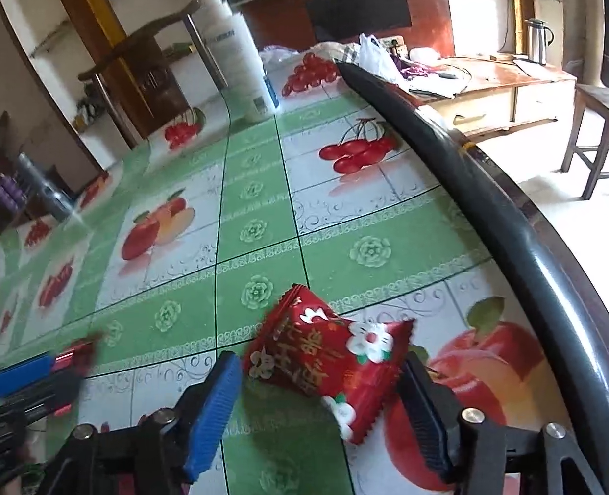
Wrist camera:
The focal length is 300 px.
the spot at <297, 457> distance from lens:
107 mm
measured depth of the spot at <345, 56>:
1060 mm
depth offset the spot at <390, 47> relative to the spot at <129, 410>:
1085 mm
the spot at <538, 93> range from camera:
1103 mm
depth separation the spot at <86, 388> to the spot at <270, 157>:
102 mm
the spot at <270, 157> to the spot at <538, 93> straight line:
1713 mm
